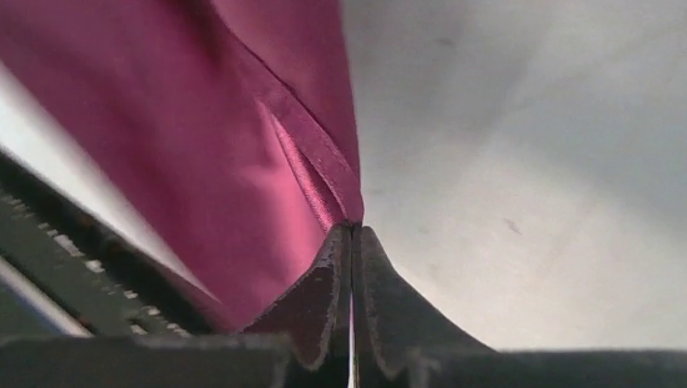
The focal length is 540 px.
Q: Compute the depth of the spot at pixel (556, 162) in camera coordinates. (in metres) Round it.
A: around 0.20 m
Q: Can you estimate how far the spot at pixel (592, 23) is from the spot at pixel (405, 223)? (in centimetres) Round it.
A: around 11 cm
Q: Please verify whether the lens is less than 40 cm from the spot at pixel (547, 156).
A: yes
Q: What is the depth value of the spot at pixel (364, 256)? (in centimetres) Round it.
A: around 12 cm
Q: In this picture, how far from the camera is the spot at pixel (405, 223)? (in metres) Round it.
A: around 0.23 m
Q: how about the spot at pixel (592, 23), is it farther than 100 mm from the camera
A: yes
